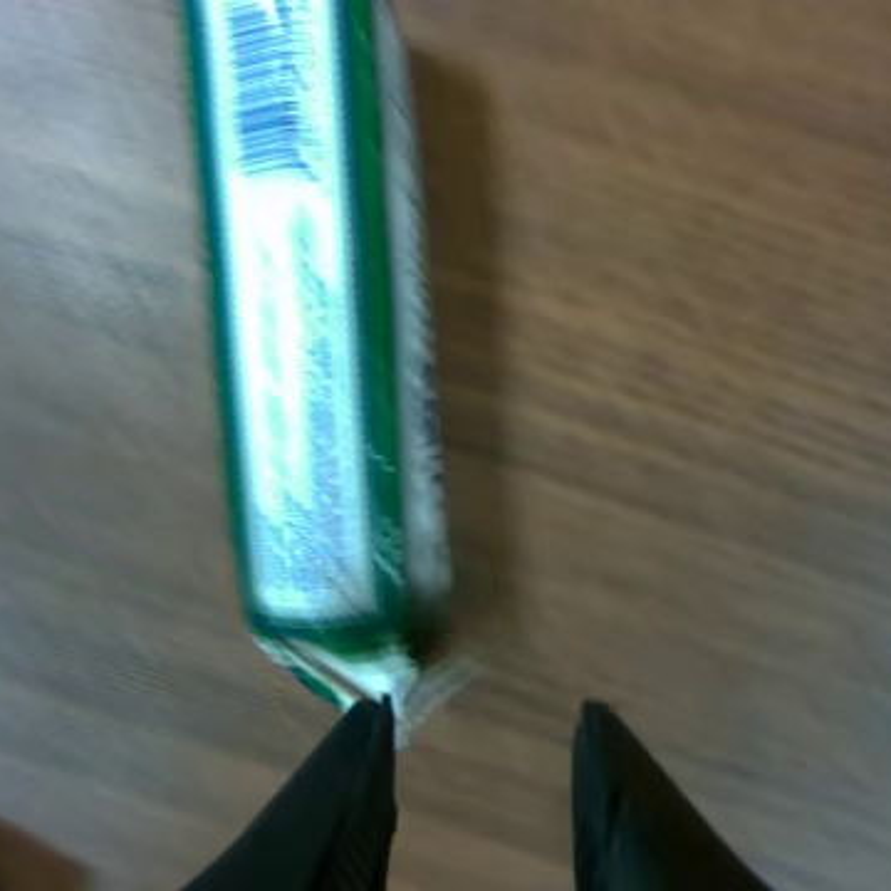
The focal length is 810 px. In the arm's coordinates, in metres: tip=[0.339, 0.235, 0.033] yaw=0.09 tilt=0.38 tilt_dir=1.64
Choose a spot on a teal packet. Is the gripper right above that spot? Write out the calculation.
Teal packet: pixel (300, 60)
Spot straight below the gripper: (480, 631)
Error right in the picture ~ -0.023 m
Error up in the picture ~ 0.081 m
Picture right, in the arm's axes = (cos(yaw), sin(yaw)) = (cos(0.09), sin(0.09)) = (0.996, 0.090)
Picture up, in the arm's axes = (-sin(yaw), cos(yaw)) = (-0.090, 0.996)
Move = error right * picture right + error up * picture up = -0.023 * (0.996, 0.090) + 0.081 * (-0.090, 0.996) = (-0.030, 0.079) m
Goal = tip + move = (0.339, 0.235) + (-0.030, 0.079) = (0.309, 0.314) m
Length of the move = sqrt((-0.030)**2 + 0.079**2) = 0.085 m
Lined up (within 0.02 m)? 0.085 >= 0.02, so no
